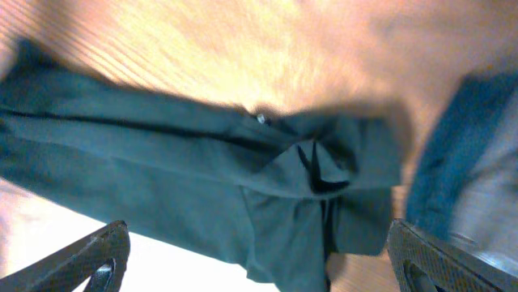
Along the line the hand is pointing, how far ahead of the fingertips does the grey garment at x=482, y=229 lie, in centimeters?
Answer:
approximately 9.1 centimeters
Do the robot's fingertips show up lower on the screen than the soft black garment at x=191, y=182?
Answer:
yes
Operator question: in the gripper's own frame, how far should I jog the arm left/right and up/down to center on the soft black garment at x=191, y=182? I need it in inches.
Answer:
left: 3.4 inches, then down: 4.6 inches
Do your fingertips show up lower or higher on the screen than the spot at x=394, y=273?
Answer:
higher
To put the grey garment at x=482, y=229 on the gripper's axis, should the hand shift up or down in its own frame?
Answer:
down
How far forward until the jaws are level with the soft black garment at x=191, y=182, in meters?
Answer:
approximately 0.218 meters
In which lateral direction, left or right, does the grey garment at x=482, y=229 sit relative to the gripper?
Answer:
right
